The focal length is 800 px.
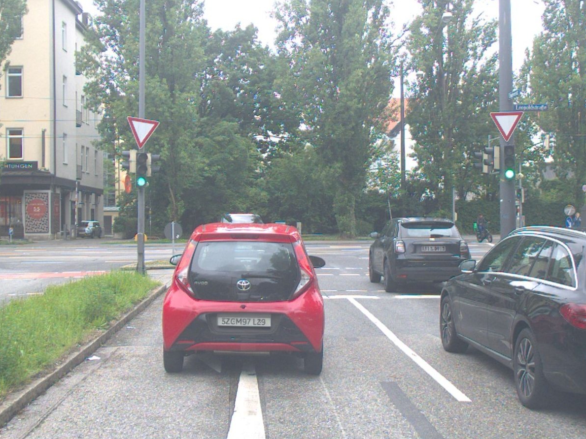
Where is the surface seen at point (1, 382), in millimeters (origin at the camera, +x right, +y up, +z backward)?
(-2350, -1257, -6382)

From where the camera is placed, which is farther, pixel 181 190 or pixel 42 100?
pixel 42 100

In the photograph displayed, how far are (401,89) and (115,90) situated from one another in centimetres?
2107

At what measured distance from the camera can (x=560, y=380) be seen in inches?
243

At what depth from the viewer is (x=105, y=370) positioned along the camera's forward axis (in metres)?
7.83

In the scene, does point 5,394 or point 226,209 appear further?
point 226,209

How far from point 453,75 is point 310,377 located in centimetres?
5411

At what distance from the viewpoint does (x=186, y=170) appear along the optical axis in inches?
1998

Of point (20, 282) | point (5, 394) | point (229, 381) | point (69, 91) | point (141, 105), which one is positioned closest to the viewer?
point (5, 394)

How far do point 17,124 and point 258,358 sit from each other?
5418 centimetres

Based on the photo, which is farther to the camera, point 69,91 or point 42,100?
point 69,91

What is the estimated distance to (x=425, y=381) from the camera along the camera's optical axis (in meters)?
7.67

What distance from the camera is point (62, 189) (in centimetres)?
6076

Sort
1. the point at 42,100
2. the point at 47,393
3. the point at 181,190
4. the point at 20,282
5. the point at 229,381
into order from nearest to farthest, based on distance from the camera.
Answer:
the point at 47,393, the point at 229,381, the point at 20,282, the point at 181,190, the point at 42,100

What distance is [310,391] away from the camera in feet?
24.2

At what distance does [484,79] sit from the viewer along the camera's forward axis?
185 ft

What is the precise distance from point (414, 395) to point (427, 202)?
5405 centimetres

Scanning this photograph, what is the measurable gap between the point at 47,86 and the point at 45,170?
582 centimetres

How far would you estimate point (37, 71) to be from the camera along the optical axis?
57647 mm

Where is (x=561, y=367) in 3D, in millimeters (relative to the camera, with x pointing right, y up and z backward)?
(2042, -1078, -6118)

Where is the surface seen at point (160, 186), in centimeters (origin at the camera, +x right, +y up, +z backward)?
(-954, 230, -5703)

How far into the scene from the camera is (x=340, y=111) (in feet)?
158

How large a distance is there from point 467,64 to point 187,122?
73.4 ft
